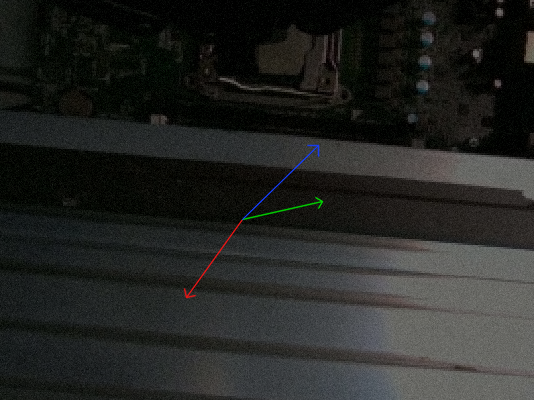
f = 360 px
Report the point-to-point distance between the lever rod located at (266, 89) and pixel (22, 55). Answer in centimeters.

16.2 centimeters

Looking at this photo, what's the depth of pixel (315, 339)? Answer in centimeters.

24.5 centimeters

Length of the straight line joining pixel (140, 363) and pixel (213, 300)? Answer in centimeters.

6.4 centimeters

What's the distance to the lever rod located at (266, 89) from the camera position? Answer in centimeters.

21.9 centimeters

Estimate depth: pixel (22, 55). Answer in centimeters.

23.2 centimeters

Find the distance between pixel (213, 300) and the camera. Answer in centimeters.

24.3 centimeters

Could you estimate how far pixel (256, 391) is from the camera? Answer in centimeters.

24.2 centimeters

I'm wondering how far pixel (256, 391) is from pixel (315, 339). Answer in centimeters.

5.3 centimeters

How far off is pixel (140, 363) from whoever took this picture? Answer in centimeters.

24.0 centimeters

